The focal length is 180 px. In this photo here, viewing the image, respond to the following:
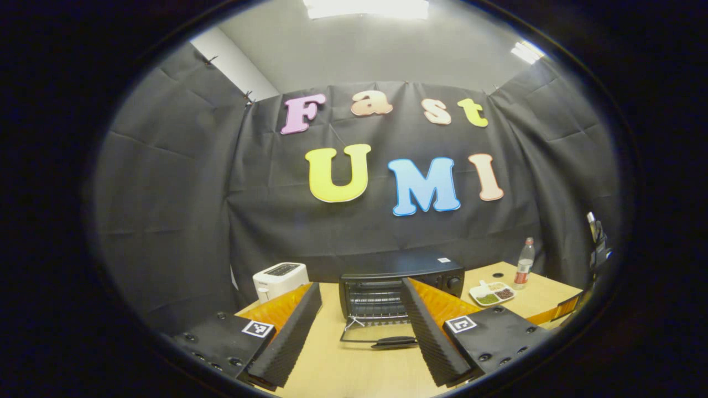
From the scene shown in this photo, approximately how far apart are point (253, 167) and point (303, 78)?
224.8cm

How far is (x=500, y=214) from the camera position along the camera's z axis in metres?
0.751

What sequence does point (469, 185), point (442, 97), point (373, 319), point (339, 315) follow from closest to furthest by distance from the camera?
point (373, 319) → point (339, 315) → point (469, 185) → point (442, 97)

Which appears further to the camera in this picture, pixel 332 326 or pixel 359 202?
pixel 359 202

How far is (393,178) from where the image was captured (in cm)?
88.3

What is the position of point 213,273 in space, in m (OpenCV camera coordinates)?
(-0.736, 0.421, 0.628)

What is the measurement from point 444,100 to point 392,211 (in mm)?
1006

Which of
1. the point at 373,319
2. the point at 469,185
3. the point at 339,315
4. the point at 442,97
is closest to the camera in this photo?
the point at 373,319

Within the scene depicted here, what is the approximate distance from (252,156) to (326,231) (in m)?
0.714

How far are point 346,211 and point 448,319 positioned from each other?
81.3 cm

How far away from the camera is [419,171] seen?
0.875 m

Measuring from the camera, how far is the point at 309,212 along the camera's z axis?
888mm

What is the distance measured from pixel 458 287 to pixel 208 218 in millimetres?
1112

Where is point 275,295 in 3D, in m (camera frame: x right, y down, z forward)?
(-0.264, 0.357, 0.476)

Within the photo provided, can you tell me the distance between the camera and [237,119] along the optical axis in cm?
93.6

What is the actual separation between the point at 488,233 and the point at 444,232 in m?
0.278

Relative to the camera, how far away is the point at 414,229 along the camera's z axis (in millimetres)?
823

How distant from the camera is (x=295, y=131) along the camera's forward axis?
100.5 centimetres

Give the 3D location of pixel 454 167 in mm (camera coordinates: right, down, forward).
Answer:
(562, -222, 856)

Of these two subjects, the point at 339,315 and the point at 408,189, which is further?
the point at 408,189

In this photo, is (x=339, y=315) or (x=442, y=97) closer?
(x=339, y=315)

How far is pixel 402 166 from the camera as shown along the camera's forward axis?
89.0 centimetres

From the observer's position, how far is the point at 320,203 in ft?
2.925
